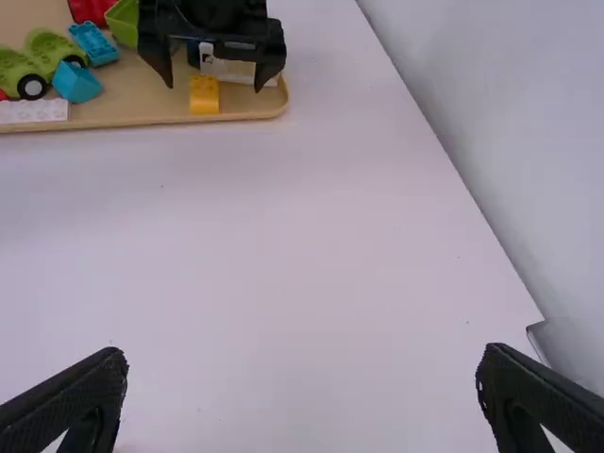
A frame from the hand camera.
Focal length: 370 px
**Should the arm shift up or down, in the image from its camera, to be aimed at the yellow block?**
Nudge it up.

**how much further forward from the jaw tips to the yellow block**
Approximately 38.8 cm.

**left/right distance from the fingertips to the yellow block**
For the yellow block: 11.9 cm to the left.

